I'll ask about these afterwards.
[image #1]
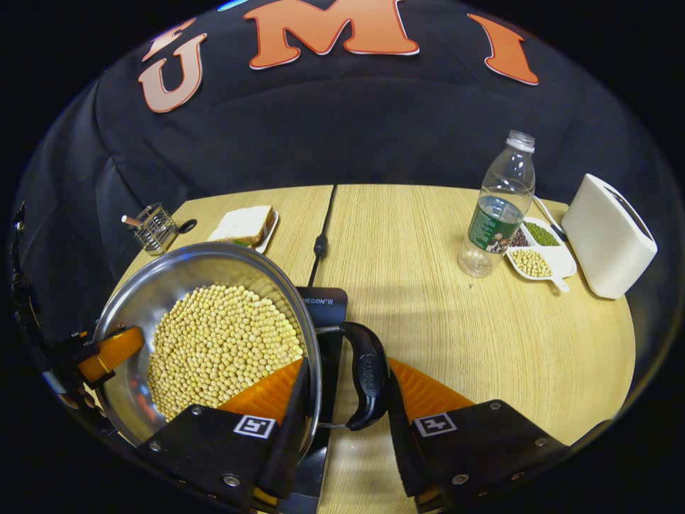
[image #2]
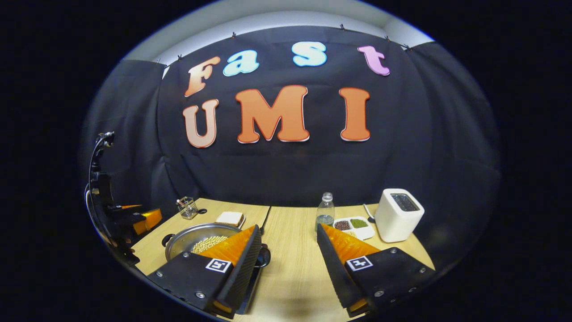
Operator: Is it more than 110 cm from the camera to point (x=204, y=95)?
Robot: No
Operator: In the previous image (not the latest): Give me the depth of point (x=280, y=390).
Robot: 9.4 cm
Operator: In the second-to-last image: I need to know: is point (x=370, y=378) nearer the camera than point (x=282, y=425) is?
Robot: No
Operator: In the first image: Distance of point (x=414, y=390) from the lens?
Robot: 9.3 cm
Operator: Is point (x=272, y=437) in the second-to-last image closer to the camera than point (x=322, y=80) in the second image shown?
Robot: Yes
